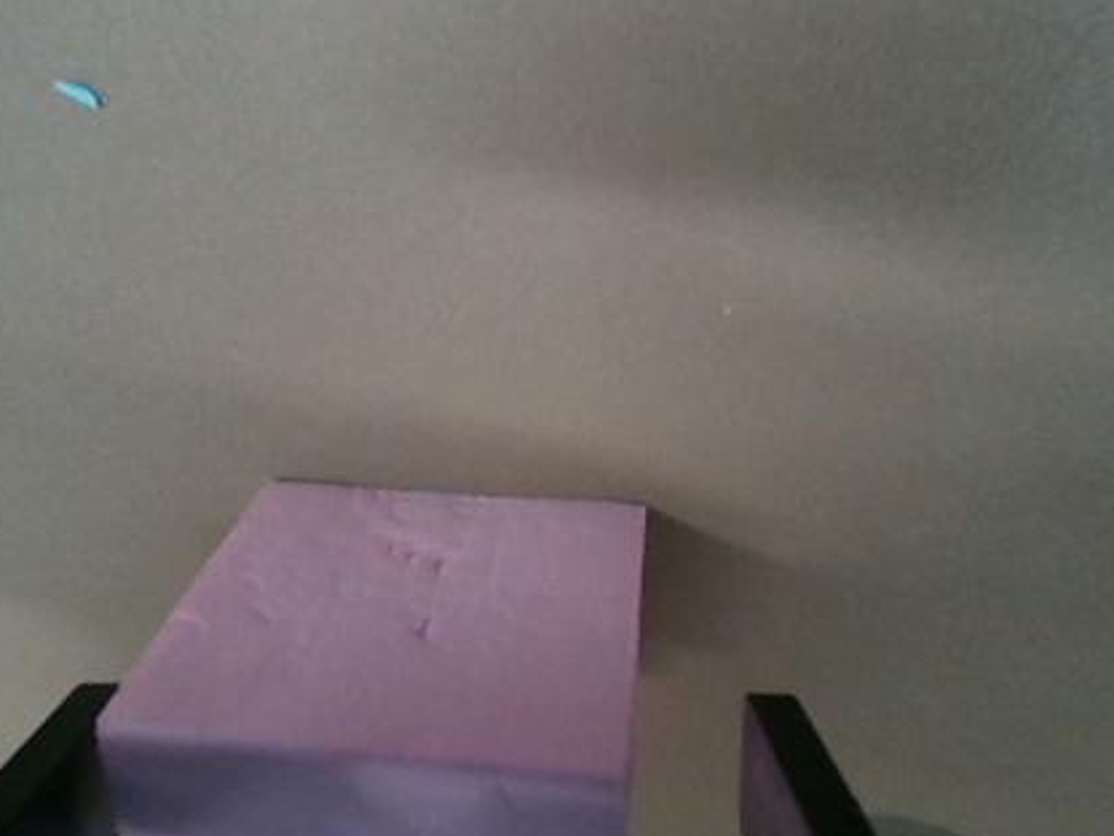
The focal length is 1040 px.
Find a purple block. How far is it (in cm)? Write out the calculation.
Pixel: (368, 740)
Edges: (100, 726), (626, 756)
Apparent span = √((626 − 100)² + (756 − 726)²) = 527 px
Real span ≈ 6.1 cm
Depth = focal length × real span ÷ apparent span = 1040 × 6.1 ÷ 527 = 12.0 cm
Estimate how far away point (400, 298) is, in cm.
15.7
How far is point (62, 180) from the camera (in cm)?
15.8
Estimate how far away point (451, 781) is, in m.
0.114
